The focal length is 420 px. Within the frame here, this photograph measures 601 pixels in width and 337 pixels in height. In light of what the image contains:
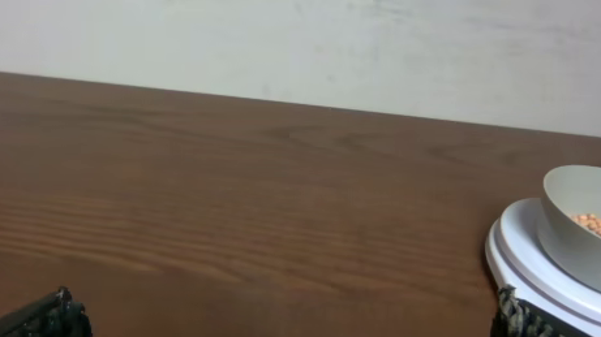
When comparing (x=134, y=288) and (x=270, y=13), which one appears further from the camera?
(x=270, y=13)

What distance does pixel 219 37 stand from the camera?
0.564m

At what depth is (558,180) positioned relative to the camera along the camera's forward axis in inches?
13.27

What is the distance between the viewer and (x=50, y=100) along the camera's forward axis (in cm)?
53.4

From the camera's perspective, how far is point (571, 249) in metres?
0.288

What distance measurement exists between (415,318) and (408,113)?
1.212 feet

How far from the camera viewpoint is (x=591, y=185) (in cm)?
34.7

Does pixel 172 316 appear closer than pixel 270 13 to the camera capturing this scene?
Yes

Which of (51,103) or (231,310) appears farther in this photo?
(51,103)

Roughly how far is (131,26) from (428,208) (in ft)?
1.457

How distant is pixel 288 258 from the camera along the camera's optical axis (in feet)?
1.116

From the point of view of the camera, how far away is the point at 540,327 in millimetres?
79

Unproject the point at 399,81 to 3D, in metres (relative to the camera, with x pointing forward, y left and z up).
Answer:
(0.587, -0.136, 0.120)

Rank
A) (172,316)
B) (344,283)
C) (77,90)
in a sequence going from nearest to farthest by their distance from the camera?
(172,316) → (344,283) → (77,90)

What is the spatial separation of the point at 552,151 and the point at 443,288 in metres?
0.346

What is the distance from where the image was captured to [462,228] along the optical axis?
0.399 m

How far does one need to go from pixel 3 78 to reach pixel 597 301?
712 mm

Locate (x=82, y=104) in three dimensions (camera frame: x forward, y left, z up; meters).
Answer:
(0.533, 0.278, 0.081)

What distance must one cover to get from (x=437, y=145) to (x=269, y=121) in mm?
218

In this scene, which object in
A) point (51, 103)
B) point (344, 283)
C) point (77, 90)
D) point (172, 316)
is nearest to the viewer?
point (172, 316)

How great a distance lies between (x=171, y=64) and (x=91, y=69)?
0.381 feet

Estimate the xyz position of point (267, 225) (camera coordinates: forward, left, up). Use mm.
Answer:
(371, 29, -50)

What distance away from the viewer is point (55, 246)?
32.1 centimetres
